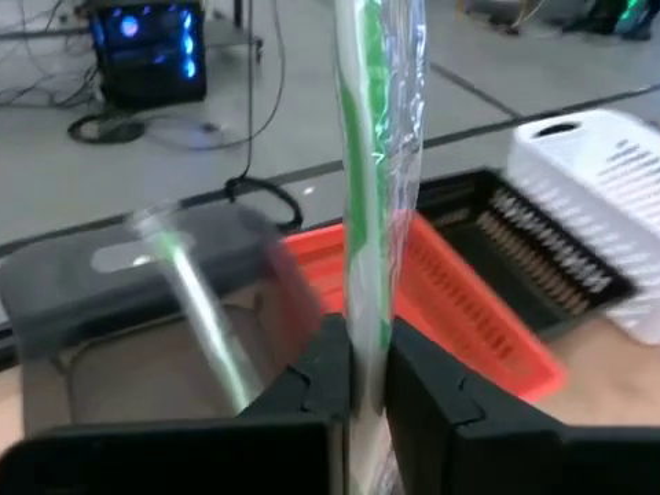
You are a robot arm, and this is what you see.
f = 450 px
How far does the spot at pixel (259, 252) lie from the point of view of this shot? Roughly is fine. 275 millimeters
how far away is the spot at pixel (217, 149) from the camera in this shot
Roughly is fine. 2012 millimeters
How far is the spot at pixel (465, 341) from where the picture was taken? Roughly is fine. 288 millimeters
